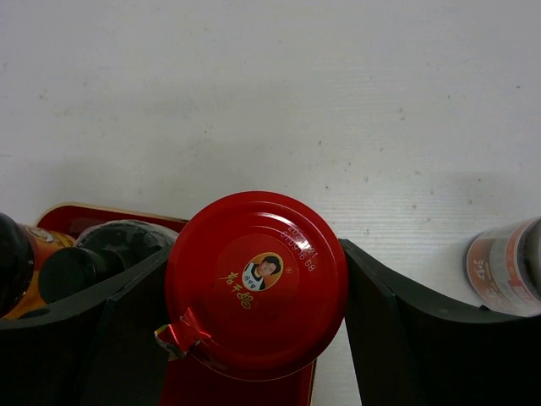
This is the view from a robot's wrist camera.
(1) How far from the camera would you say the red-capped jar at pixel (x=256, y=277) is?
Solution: 115 mm
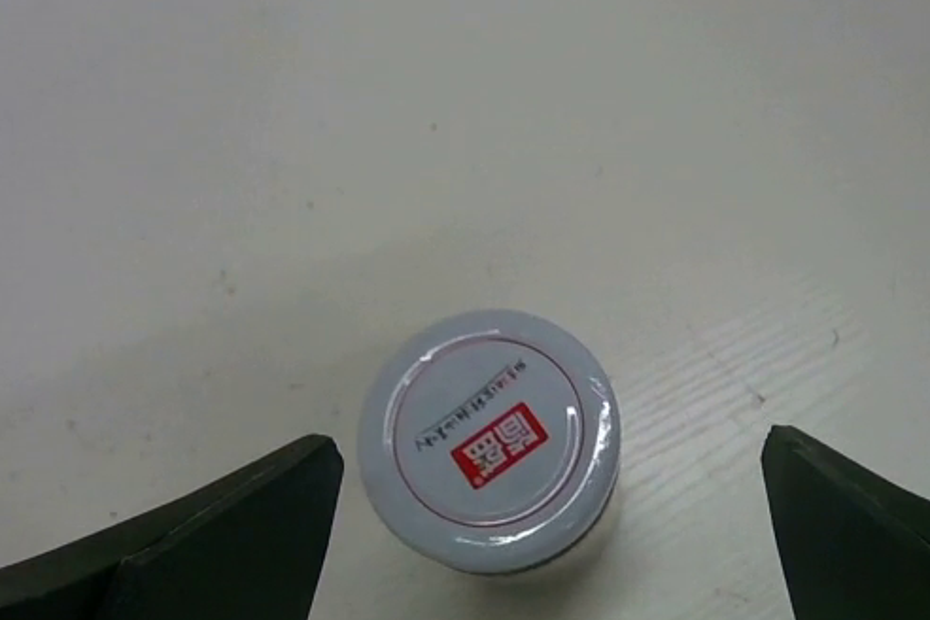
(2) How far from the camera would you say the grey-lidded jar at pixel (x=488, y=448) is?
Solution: 169 mm
